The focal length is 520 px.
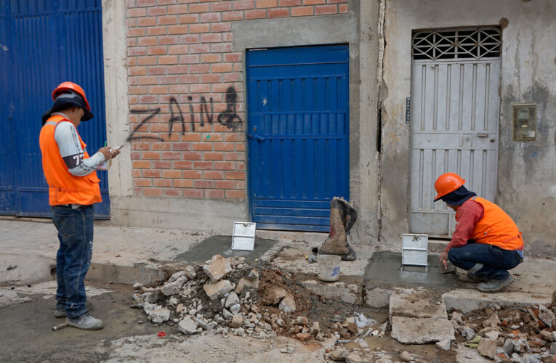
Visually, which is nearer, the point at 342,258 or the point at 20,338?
the point at 20,338

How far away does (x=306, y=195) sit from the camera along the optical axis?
648 centimetres

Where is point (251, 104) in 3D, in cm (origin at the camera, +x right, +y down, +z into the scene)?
(-34, -97, 657)

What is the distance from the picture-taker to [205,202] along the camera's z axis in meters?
6.79

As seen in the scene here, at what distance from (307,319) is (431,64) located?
3239mm

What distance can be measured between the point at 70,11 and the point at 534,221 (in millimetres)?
6574

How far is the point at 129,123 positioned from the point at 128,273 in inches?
92.5

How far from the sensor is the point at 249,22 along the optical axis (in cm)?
636

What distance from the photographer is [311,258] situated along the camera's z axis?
551 centimetres

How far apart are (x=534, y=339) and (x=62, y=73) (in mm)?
6671

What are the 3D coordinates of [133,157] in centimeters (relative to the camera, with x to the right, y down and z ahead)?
(-197, -33, 705)

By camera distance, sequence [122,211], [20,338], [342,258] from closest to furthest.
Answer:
1. [20,338]
2. [342,258]
3. [122,211]

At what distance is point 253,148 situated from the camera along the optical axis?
6.62 meters

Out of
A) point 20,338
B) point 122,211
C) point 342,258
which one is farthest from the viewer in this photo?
point 122,211

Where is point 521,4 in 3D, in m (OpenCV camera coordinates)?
(2.57, -1.87, 5.47)

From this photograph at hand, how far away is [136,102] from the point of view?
695cm

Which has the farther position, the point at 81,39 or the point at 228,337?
the point at 81,39

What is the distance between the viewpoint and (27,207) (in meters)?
7.78

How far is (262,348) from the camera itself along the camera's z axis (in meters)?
4.04

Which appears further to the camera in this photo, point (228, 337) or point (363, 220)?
point (363, 220)

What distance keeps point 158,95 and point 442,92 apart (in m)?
3.60

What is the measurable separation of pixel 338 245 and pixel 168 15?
370 centimetres

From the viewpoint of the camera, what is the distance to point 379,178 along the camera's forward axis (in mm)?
6047
